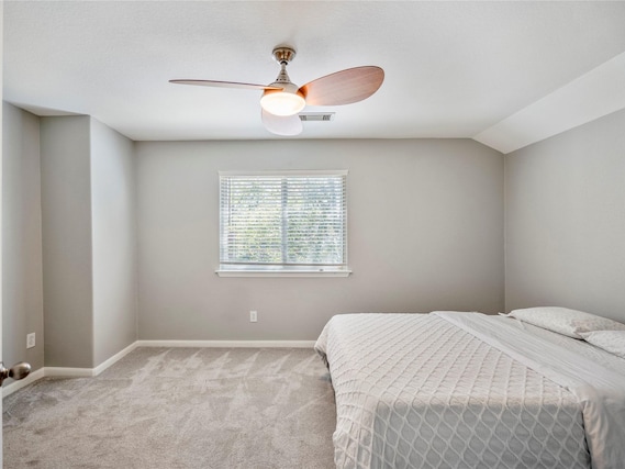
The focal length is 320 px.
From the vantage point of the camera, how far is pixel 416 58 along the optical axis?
2035 mm

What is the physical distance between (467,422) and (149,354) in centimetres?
321

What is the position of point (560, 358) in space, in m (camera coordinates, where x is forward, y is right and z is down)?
(1.86, 1.38, 0.69)

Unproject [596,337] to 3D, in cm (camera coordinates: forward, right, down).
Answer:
(212, 180, 66)

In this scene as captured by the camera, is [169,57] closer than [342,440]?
No

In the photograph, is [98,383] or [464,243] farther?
[464,243]

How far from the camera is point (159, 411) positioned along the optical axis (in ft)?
7.64

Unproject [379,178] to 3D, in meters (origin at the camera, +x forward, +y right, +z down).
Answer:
(3.75, 0.76, -0.65)

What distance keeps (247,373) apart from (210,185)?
6.90 feet

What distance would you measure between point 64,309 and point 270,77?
110 inches

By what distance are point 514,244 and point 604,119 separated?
1439 millimetres

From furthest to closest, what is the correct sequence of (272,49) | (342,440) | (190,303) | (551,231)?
1. (190,303)
2. (551,231)
3. (272,49)
4. (342,440)

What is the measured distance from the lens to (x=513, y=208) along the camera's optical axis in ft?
11.9

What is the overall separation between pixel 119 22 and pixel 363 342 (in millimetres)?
2320

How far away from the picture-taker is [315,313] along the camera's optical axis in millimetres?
3730

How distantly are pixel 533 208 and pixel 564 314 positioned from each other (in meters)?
1.27

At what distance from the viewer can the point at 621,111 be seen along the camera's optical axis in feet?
8.04

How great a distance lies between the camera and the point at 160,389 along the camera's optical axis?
8.71ft

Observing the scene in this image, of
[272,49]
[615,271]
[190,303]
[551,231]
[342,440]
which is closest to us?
[342,440]

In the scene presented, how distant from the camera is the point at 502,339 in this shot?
2190 millimetres

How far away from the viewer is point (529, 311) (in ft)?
8.97

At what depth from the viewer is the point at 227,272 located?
367 centimetres

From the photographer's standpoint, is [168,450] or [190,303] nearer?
[168,450]
